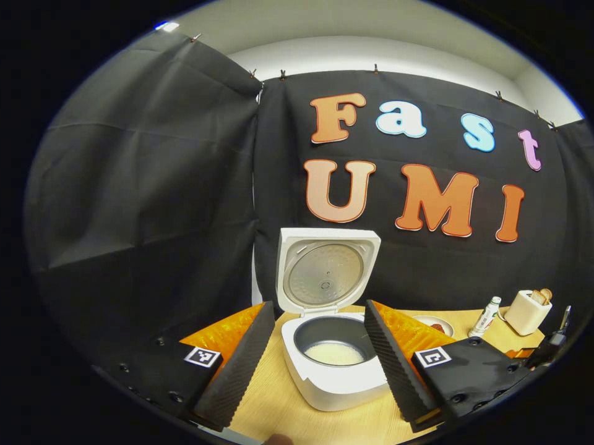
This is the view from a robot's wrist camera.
For my depth test, please say which of the surface at (349,132) and the surface at (193,141) is the farther object.
Answer:
The surface at (349,132).
Tell which is farther away: the surface at (248,93) or the surface at (229,88).
Answer:
The surface at (248,93).
Of the surface at (326,226) and the surface at (404,185), which one is farther from the camera?
Answer:
The surface at (326,226).
